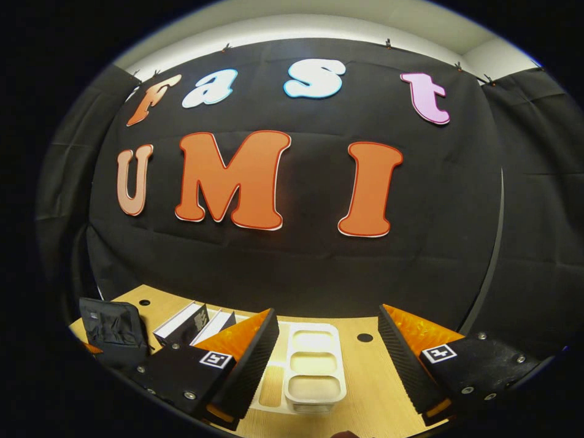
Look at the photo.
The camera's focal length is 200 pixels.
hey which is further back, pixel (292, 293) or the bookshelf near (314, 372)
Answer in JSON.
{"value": "pixel (292, 293)"}

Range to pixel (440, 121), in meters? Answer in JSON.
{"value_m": 0.420}

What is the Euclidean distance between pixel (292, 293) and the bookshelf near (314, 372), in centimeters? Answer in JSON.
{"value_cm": 35.8}

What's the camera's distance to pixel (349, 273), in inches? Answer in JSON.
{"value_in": 21.2}

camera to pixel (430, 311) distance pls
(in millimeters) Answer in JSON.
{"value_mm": 531}

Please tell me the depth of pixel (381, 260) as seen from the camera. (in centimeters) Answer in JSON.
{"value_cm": 52.0}

